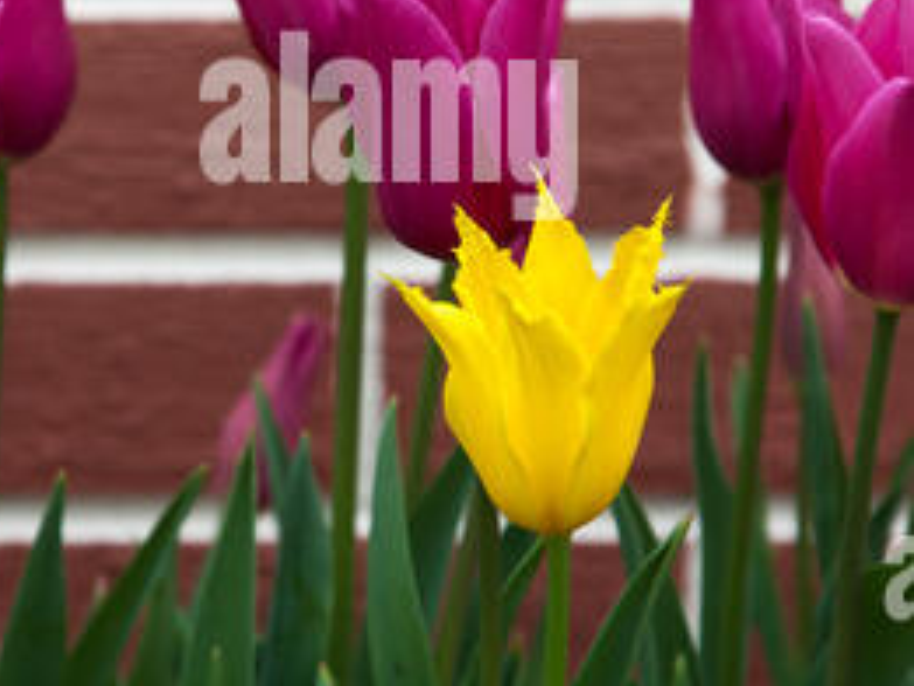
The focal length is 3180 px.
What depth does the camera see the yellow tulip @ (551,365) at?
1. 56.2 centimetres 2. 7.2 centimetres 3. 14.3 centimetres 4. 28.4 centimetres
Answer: 1. 56.2 centimetres
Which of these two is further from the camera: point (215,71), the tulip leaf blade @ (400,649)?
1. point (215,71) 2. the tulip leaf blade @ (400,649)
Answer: 1. point (215,71)
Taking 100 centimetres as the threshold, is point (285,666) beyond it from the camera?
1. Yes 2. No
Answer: 2. No
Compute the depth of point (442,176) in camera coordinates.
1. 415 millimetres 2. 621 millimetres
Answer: 2. 621 millimetres
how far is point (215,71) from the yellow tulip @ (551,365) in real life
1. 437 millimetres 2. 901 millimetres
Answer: 1. 437 millimetres
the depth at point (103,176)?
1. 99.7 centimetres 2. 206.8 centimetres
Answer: 1. 99.7 centimetres
